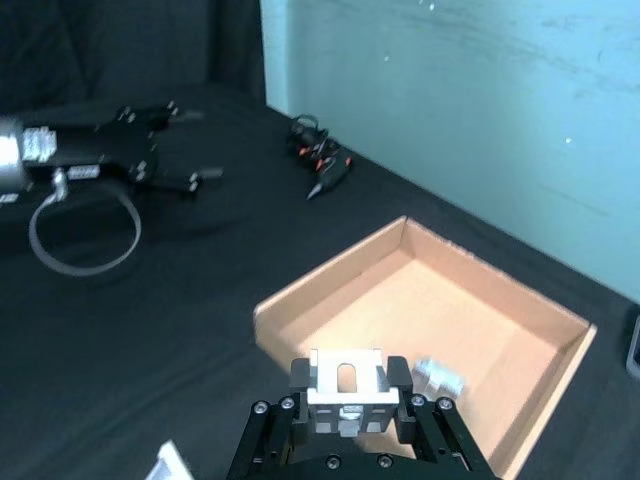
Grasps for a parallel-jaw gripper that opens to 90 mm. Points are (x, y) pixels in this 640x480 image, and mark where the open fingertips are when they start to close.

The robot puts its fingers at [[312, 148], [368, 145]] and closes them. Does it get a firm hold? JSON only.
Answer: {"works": false, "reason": "finger_hits_object"}

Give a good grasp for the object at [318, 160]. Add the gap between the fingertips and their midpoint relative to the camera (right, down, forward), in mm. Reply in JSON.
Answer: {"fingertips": [[294, 159], [353, 155]], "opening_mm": 90, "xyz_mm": [8, -119, 561]}

